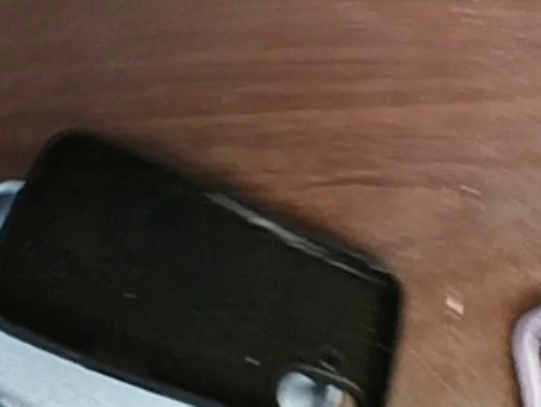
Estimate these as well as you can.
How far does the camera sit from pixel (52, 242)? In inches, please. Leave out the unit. 7.1
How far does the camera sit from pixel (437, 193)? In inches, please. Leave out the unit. 9.9
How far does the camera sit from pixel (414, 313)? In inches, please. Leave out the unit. 9.4
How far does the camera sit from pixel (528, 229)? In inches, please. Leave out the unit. 10.4
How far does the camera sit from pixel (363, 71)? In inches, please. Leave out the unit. 9.8
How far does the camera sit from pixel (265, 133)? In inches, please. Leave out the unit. 9.1
